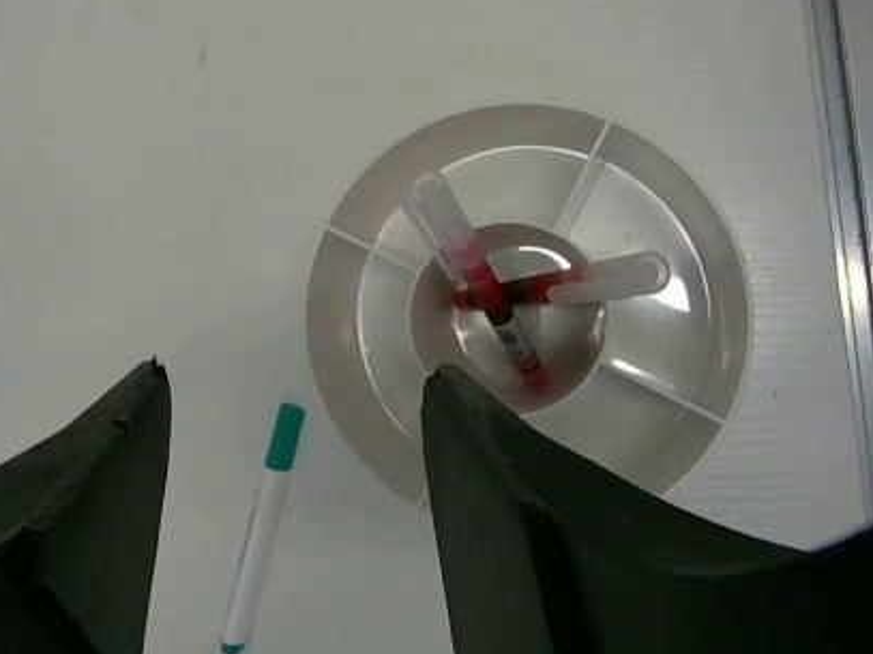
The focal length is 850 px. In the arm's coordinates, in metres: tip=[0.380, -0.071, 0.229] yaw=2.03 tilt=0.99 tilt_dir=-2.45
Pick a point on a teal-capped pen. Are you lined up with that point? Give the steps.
Teal-capped pen: at (258, 530)
Spot straight below the gripper: (478, 353)
Offset right in the image ≈ -0.104 m
Offset up in the image ≈ -0.085 m
Image right, in the arm's axes = (cos(yaw), sin(yaw)) = (cos(2.03), sin(2.03)) = (-0.443, 0.896)
Image up, in the arm's axes = (-sin(yaw), cos(yaw)) = (-0.896, -0.443)
Move = offset right * image right + offset up * image up = -0.104 * (-0.443, 0.896) + (-0.085) * (-0.896, -0.443) = (0.122, -0.056) m
Goal = tip + move = (0.380, -0.071) + (0.122, -0.056) = (0.502, -0.127) m
Length of the move = sqrt(0.122^2 + (-0.056)^2) = 0.134 m
Lined up (within 0.02 m)? 0.134 >= 0.02, so no
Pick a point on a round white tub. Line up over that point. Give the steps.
Round white tub: at (361, 380)
Spot straight below the gripper: (478, 353)
Offset right in the image ≈ -0.031 m
Offset up in the image ≈ -0.008 m
Image right, in the arm's axes = (cos(yaw), sin(yaw)) = (cos(2.03), sin(2.03)) = (-0.443, 0.896)
Image up, in the arm's axes = (-sin(yaw), cos(yaw)) = (-0.896, -0.443)
Move = offset right * image right + offset up * image up = -0.031 * (-0.443, 0.896) + (-0.008) * (-0.896, -0.443) = (0.021, -0.024) m
Goal = tip + move = (0.380, -0.071) + (0.021, -0.024) = (0.401, -0.095) m
Length of the move = sqrt(0.021^2 + (-0.024)^2) = 0.032 m
Lined up already (within 0.02 m)? 0.032 >= 0.02, so no
